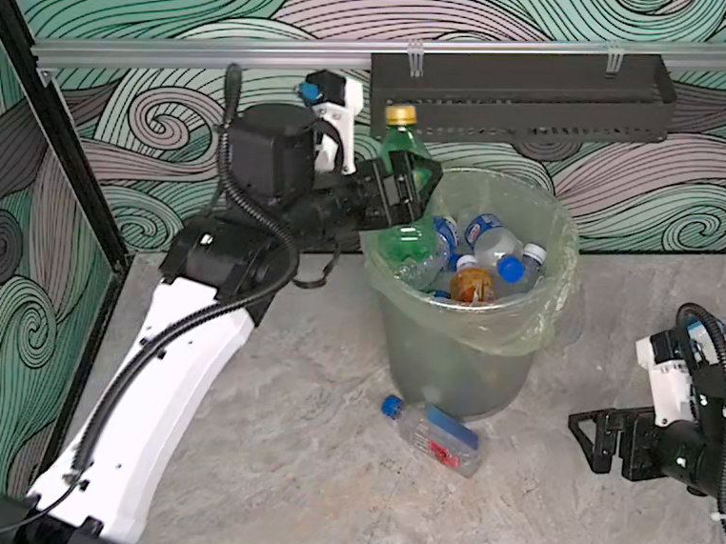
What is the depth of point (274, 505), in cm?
93.6
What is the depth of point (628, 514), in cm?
92.3
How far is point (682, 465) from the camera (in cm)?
63.9
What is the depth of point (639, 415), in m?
0.672
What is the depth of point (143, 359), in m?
0.474
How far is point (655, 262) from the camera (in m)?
1.226
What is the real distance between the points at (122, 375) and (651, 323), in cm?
89.0
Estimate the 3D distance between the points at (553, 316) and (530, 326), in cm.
4.1
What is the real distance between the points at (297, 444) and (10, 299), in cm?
44.5
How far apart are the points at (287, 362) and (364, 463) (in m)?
0.220
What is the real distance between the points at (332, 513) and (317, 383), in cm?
21.5
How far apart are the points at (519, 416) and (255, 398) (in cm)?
39.8
